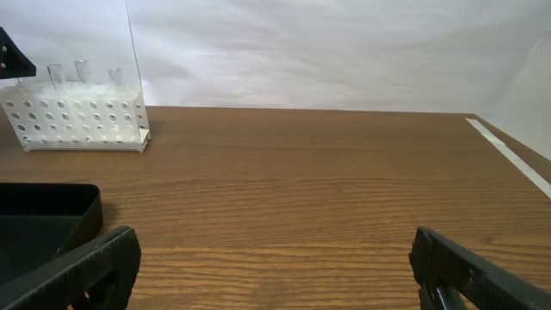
Which way is the black tray at pixel x=50, y=212 from the gripper, left or right? left
How far must the jaws travel forward to reach the level of the black tray at pixel x=50, y=212? Use inches. Digits only. 5.7
